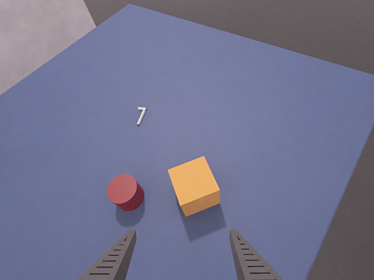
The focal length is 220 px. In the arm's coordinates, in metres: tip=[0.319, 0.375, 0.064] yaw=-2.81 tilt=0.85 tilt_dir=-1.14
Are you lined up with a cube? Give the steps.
Cube: pixel (194, 186)
Spot straight below the gripper: (196, 252)
Error right in the image ~ 0.003 m
Error up in the image ~ 0.057 m
Image right, in the arm's axes = (cos(yaw), sin(yaw)) = (cos(-2.81), sin(-2.81)) = (-0.946, -0.326)
Image up, in the arm's axes = (-sin(yaw), cos(yaw)) = (0.326, -0.946)
Move = error right * image right + error up * image up = 0.003 * (-0.946, -0.326) + 0.057 * (0.326, -0.946) = (0.016, -0.055) m
Goal = tip + move = (0.319, 0.375) + (0.016, -0.055) = (0.335, 0.320) m
Distance to move = sqrt(0.016**2 + (-0.055)**2) = 0.057 m
Lined up (within 0.02 m)? 0.057 >= 0.02, so no
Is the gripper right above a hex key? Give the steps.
Hex key: pixel (142, 114)
Spot straight below the gripper: (196, 252)
Error right in the image ~ -0.080 m
Error up in the image ~ 0.192 m
Image right, in the arm's axes = (cos(yaw), sin(yaw)) = (cos(-2.81), sin(-2.81)) = (-0.946, -0.326)
Image up, in the arm's axes = (-sin(yaw), cos(yaw)) = (0.326, -0.946)
Move = error right * image right + error up * image up = -0.080 * (-0.946, -0.326) + 0.192 * (0.326, -0.946) = (0.138, -0.156) m
Goal = tip + move = (0.319, 0.375) + (0.138, -0.156) = (0.457, 0.219) m
Distance to move = sqrt(0.138**2 + (-0.156)**2) = 0.208 m
Lined up (within 0.02 m)? 0.208 >= 0.02, so no
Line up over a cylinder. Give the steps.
Cylinder: pixel (125, 192)
Spot straight below the gripper: (196, 252)
Error right in the image ~ -0.076 m
Error up in the image ~ 0.059 m
Image right, in the arm's axes = (cos(yaw), sin(yaw)) = (cos(-2.81), sin(-2.81)) = (-0.946, -0.326)
Image up, in the arm's axes = (-sin(yaw), cos(yaw)) = (0.326, -0.946)
Move = error right * image right + error up * image up = -0.076 * (-0.946, -0.326) + 0.059 * (0.326, -0.946) = (0.091, -0.031) m
Goal = tip + move = (0.319, 0.375) + (0.091, -0.031) = (0.410, 0.344) m
Distance to move = sqrt(0.091**2 + (-0.031)**2) = 0.096 m
Lined up already (within 0.02 m)? 0.096 >= 0.02, so no
